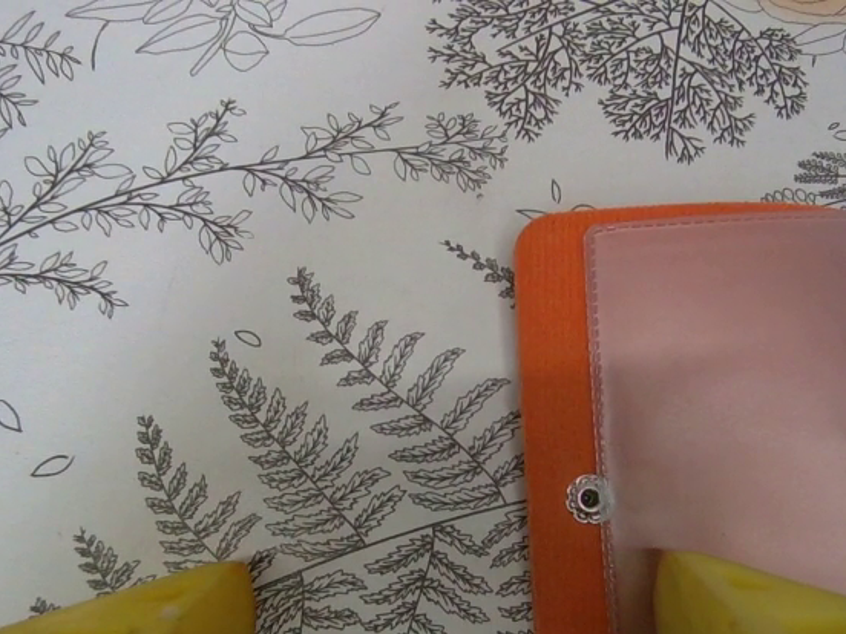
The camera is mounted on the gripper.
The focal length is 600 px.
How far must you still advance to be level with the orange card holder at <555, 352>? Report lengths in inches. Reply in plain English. The along-axis distance from the fingertips to the orange card holder at <555, 352> works out to 1.0 in.
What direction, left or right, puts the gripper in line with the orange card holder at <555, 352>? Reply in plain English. To grasp the orange card holder at <555, 352>, the jaws have to slide right.
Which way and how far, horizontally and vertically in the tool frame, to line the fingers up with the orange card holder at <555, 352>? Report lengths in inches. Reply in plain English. In the gripper frame, pointing the fingers straight at the orange card holder at <555, 352> calls for a shift of 0.7 in right and 1.1 in up.
